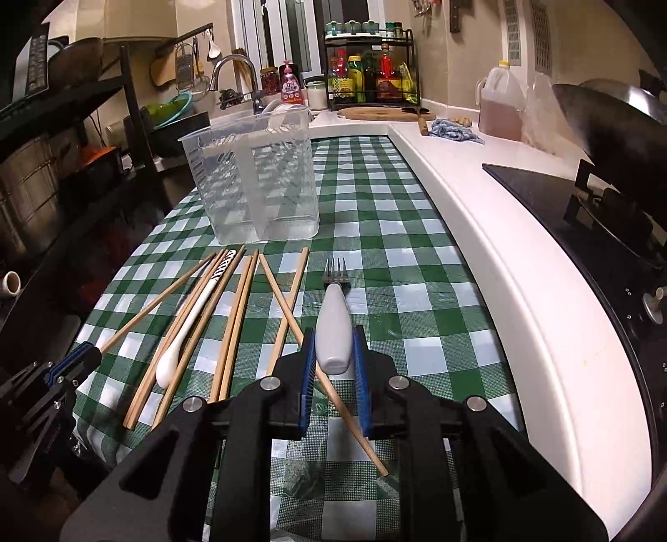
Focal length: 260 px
- What's farther from the viewpoint: the spot at (206, 71) or the spot at (222, 130)?
- the spot at (206, 71)
- the depth at the green-and-white checked tablecloth near (375, 200), in mm?
- 370 mm
- Please report how much more distance separates the camera from the spot at (430, 142) than from the spot at (285, 139). In mm, please.
- 213 mm
- State how much farther from the camera the spot at (433, 139) is than the spot at (448, 279). In mm, please.
- 235 mm
- Camera-to-spot at (149, 287) range, in mm?
- 271 mm
